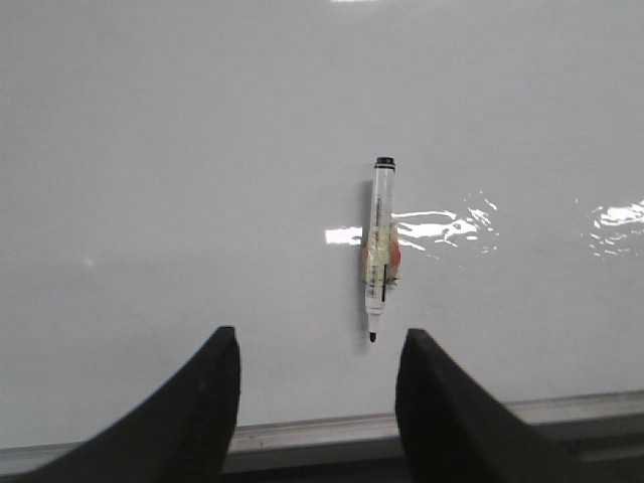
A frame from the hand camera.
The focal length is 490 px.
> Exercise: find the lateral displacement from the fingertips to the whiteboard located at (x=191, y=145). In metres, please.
Estimate: 0.096 m left.
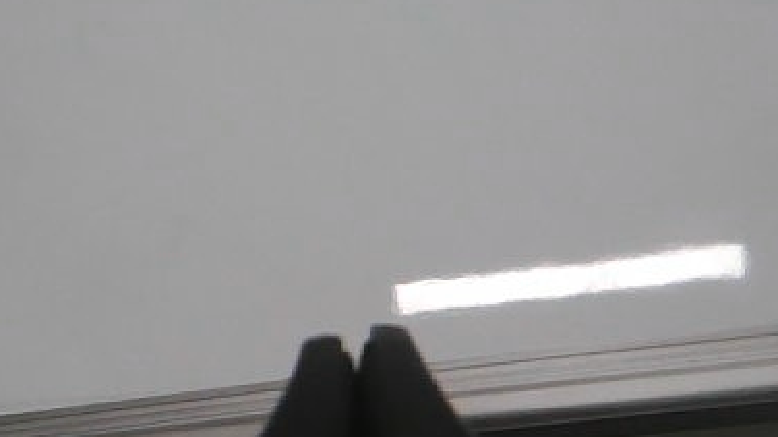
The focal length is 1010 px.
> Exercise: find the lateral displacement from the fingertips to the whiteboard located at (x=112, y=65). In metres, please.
Estimate: 0.082 m left.
